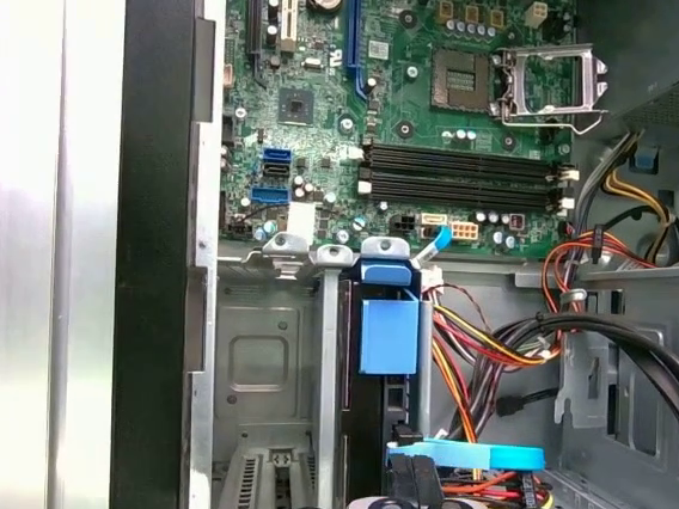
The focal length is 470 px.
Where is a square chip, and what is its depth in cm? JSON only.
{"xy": [460, 72], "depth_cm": 32.0}
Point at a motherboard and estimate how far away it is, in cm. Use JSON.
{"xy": [362, 132], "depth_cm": 30.7}
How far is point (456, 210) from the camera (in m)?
0.318
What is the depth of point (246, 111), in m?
0.290
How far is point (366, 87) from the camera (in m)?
0.299
